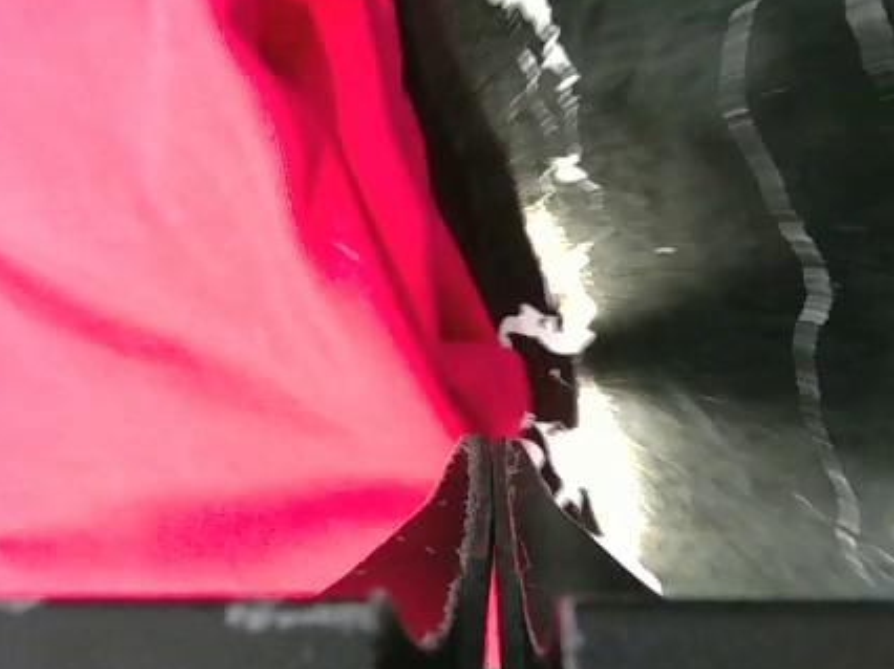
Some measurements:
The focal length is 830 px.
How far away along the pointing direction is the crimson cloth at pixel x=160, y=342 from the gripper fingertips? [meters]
0.037 metres

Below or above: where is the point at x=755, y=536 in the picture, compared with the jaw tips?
below

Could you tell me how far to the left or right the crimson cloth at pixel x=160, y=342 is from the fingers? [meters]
0.073 metres to the left

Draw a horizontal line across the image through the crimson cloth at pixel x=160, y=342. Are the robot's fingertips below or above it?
below

